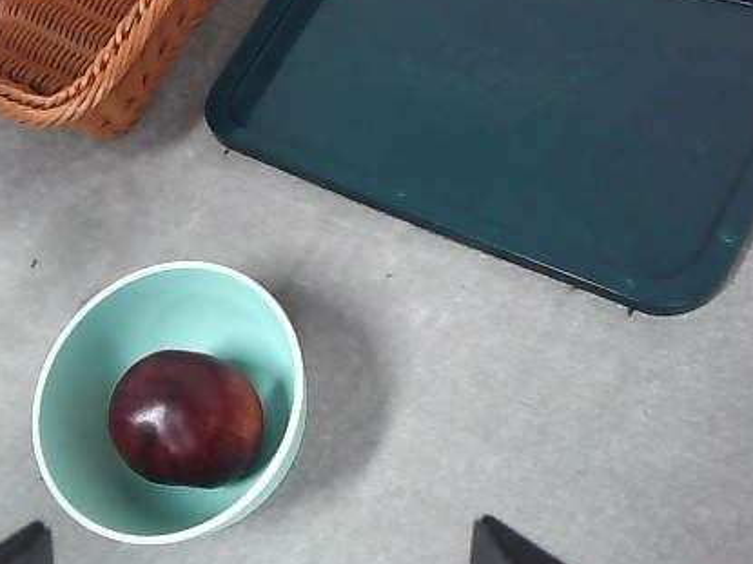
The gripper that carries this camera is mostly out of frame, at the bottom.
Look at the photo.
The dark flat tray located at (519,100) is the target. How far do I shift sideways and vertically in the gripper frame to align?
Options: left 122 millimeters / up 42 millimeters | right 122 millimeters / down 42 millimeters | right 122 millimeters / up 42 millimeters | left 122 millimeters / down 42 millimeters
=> right 122 millimeters / up 42 millimeters
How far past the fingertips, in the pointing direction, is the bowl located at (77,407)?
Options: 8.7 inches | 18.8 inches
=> 8.7 inches
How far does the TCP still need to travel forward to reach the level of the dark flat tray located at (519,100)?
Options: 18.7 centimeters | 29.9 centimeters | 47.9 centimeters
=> 29.9 centimeters
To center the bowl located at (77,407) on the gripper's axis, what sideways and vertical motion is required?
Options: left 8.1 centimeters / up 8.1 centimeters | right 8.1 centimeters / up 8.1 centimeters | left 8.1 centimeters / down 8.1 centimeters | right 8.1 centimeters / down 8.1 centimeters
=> left 8.1 centimeters / down 8.1 centimeters
